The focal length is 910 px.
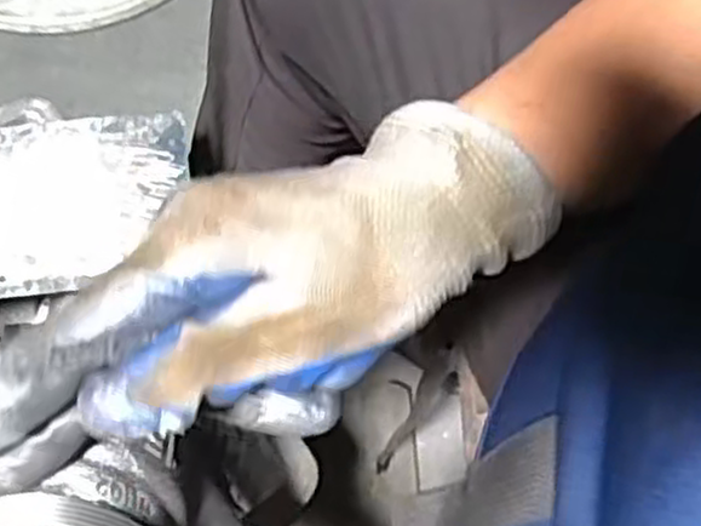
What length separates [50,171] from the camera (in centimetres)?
55.5

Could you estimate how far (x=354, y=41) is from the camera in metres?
0.467

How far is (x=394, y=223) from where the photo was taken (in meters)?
0.250

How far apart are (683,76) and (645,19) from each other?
2.3 cm

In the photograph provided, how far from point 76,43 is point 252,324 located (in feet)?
2.511

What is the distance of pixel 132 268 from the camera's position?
236mm

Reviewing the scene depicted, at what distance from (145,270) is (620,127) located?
0.489ft

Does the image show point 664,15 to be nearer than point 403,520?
Yes

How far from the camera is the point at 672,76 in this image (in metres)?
0.300

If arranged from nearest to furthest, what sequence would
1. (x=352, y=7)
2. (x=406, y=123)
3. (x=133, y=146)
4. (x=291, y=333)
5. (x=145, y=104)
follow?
1. (x=291, y=333)
2. (x=406, y=123)
3. (x=352, y=7)
4. (x=133, y=146)
5. (x=145, y=104)

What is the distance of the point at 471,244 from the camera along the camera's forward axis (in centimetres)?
26.5

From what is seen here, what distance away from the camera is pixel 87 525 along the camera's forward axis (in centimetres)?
26.5

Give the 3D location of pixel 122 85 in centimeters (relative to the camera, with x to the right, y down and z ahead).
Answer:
(-23.2, -18.2, 90.6)

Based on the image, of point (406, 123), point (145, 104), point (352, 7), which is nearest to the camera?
point (406, 123)

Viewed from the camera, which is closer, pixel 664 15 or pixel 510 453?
pixel 664 15

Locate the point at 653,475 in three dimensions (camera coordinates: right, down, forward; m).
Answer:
(0.073, 0.052, 0.241)

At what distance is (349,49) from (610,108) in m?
0.212

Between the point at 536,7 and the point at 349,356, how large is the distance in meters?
0.272

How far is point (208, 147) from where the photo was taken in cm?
67.2

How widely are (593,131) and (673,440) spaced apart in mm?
93

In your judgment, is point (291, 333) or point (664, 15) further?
point (664, 15)

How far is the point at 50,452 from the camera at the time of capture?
0.260 m

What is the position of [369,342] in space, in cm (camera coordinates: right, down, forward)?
(0.5, 2.1, 24.9)
